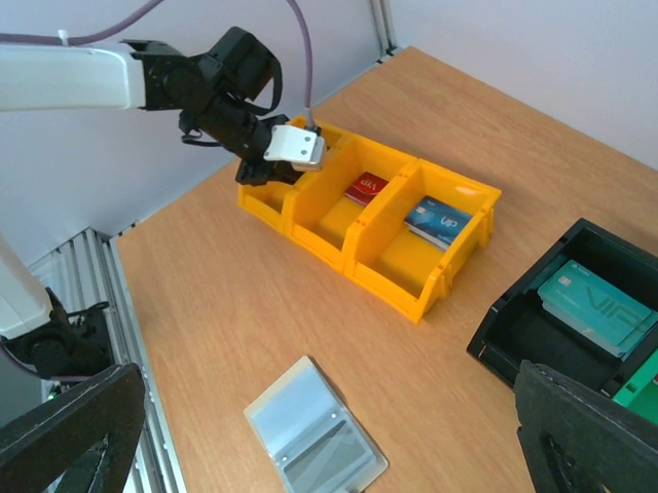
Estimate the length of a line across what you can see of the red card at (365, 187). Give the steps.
Real span ≈ 5.1 cm
Opposite edges: (354, 199), (376, 177)
Apparent span = √((376 - 354)² + (199 - 177)²) = 31 px
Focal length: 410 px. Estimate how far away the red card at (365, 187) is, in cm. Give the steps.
Depth = focal length · real span / apparent span = 410 · 5.1 / 31 = 67.5 cm
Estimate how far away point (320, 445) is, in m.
0.446
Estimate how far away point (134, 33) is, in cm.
62.9
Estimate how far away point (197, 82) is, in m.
0.447
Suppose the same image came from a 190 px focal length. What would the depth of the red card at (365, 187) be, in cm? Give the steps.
Depth = focal length · real span / apparent span = 190 · 5.1 / 31 = 31.3 cm
